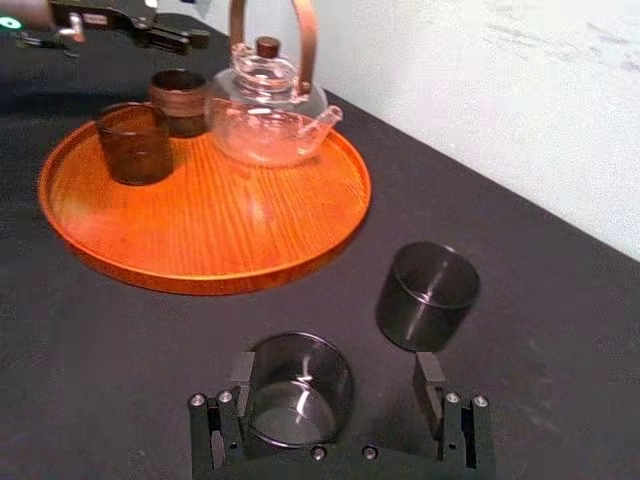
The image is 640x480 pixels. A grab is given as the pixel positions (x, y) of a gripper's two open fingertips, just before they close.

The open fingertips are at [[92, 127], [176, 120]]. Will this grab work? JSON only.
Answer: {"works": false, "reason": "slips"}

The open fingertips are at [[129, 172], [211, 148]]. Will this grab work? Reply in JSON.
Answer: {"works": false, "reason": "slips"}

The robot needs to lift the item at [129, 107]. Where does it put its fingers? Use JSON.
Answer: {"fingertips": [[89, 149], [180, 140]]}

